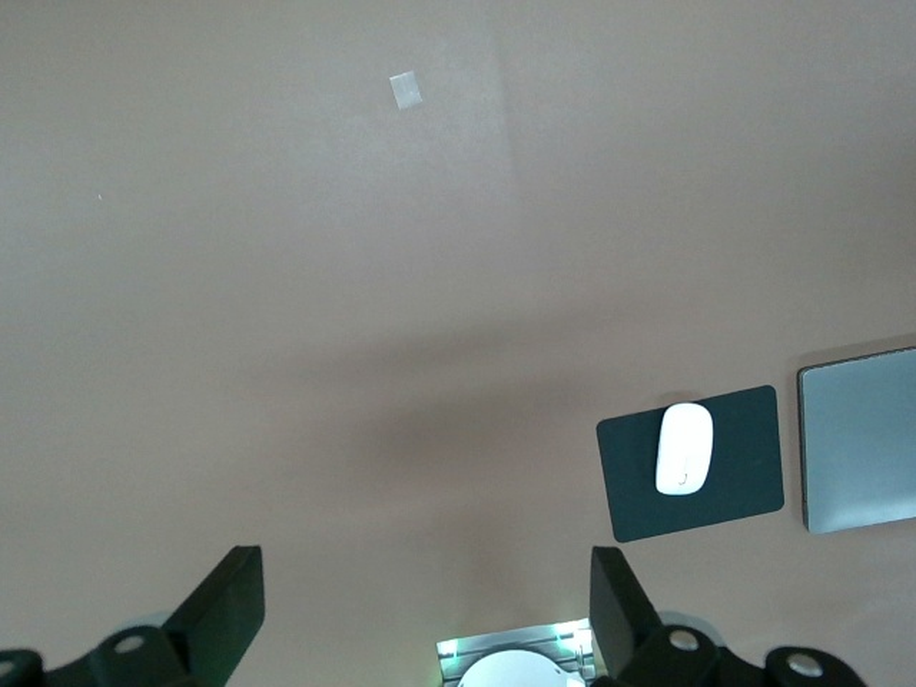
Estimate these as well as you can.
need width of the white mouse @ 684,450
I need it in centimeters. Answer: roughly 6.0 centimeters
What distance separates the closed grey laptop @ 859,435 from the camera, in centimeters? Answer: roughly 63.0 centimeters
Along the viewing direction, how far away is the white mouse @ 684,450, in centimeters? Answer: roughly 61.8 centimeters
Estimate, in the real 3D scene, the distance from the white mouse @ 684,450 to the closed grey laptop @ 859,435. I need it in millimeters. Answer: roughly 207 millimeters
